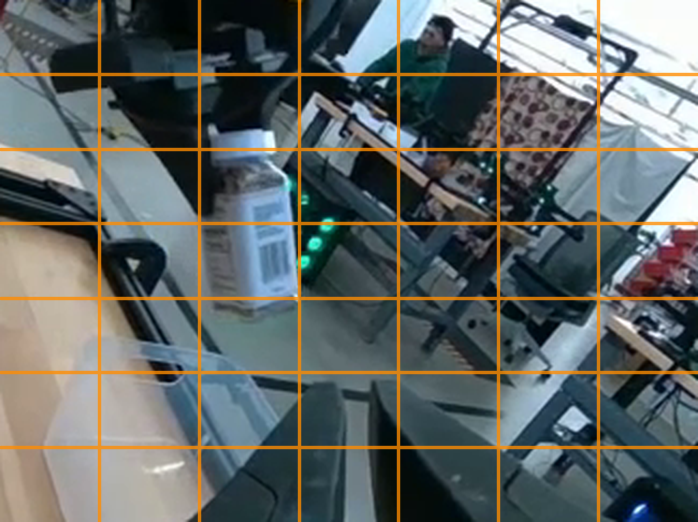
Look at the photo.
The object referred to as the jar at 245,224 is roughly 10.4 cm long.
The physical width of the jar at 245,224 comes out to 5.3 cm.
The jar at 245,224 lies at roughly 39.6 cm from the camera.
